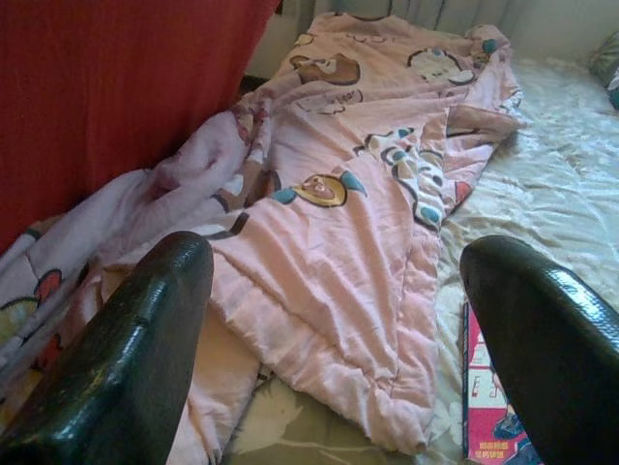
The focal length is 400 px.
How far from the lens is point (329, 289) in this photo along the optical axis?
0.40m

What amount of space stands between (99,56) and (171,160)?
0.16 m

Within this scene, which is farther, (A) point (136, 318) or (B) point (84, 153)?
(B) point (84, 153)

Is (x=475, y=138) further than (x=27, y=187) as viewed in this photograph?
Yes

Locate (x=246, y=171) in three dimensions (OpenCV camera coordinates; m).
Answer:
(-0.081, -0.078, 0.504)

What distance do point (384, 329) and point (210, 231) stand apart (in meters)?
0.20

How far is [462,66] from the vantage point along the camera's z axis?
1008mm

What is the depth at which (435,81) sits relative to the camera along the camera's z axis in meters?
0.90

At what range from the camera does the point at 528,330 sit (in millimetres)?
74

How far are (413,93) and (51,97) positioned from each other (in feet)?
2.33

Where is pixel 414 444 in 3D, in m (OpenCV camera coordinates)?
(0.088, 0.176, 0.320)

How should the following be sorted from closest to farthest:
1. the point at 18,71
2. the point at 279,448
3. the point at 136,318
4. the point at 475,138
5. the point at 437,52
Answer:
the point at 136,318 < the point at 18,71 < the point at 279,448 < the point at 475,138 < the point at 437,52

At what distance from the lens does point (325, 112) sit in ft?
2.36

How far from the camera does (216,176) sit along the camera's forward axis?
0.46 metres

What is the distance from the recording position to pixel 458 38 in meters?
1.11

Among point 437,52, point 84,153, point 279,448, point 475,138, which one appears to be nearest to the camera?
point 279,448

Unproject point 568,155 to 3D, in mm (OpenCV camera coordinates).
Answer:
(545, -161, 804)

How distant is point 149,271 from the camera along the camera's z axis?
77 millimetres

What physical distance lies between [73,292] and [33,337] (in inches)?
1.88

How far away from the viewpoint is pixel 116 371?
0.183 feet

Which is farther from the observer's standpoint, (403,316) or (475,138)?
(475,138)

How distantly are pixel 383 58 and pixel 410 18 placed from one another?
448mm

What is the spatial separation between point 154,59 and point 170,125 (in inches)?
5.14
